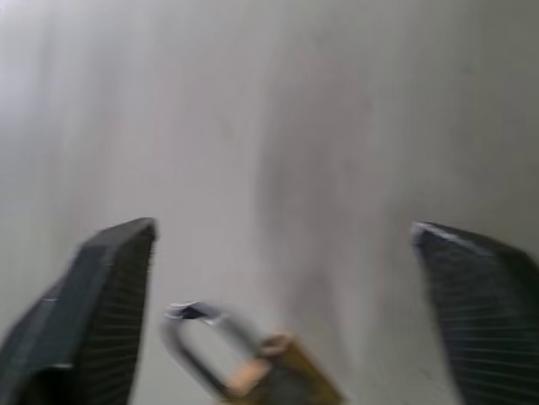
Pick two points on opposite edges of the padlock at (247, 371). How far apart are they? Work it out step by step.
Real span ≈ 2.2 cm
Endpoints: (218, 399), (287, 334)
Span in pixels = √((287 − 218)² + (399 − 334)²) = 95 px
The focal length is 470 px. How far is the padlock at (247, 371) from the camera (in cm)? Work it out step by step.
Depth = focal length × real span ÷ span in pixels = 470 × 2.2 ÷ 95 = 10.9 cm
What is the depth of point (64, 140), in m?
0.252
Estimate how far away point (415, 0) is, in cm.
10.2
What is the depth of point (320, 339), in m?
0.114
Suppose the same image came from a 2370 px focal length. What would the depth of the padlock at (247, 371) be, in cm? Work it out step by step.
Depth = focal length × real span ÷ span in pixels = 2370 × 2.2 ÷ 95 = 54.9 cm
